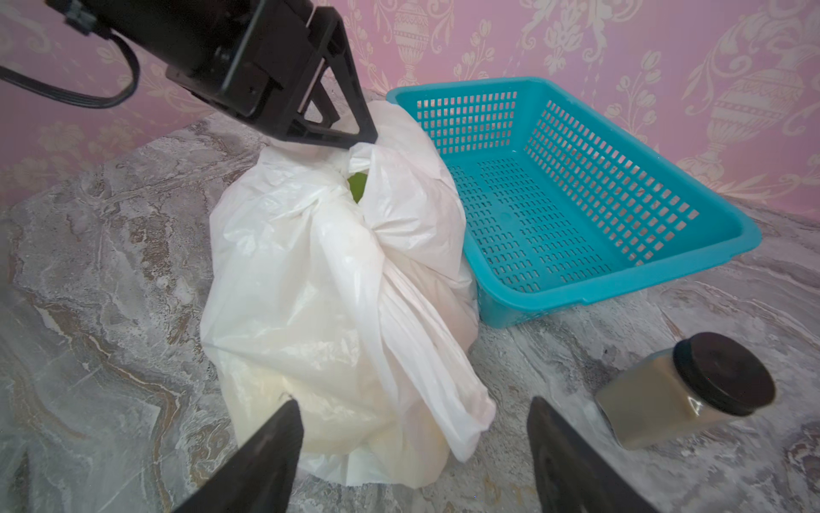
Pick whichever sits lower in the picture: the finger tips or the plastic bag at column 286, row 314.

the finger tips

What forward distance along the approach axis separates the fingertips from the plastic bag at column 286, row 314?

7.4 centimeters

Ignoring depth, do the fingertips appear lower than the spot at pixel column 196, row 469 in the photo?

no

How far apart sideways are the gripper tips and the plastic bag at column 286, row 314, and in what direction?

7.2 centimeters to the left

